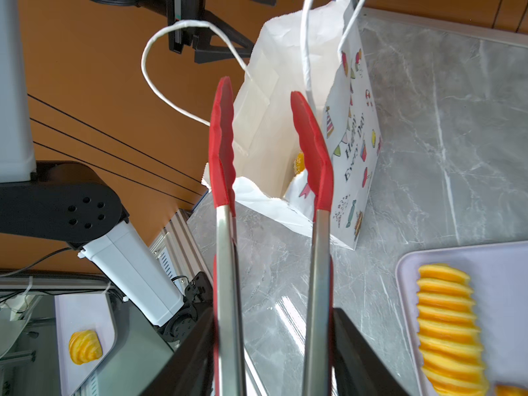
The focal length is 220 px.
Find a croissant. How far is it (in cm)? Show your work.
Location: (84, 345)
Edge pixels: (69, 351), (99, 341)
Size in the image = sqrt((99 - 69)^2 + (351 - 341)^2) = 32 px
Actual size: about 8.6 cm
Distance from the camera = focal length * actual size / size in the image = 220 * 8.6 / 32 = 59.1 cm
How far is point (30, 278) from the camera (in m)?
0.525
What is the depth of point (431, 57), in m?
0.442
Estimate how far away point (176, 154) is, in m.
0.578
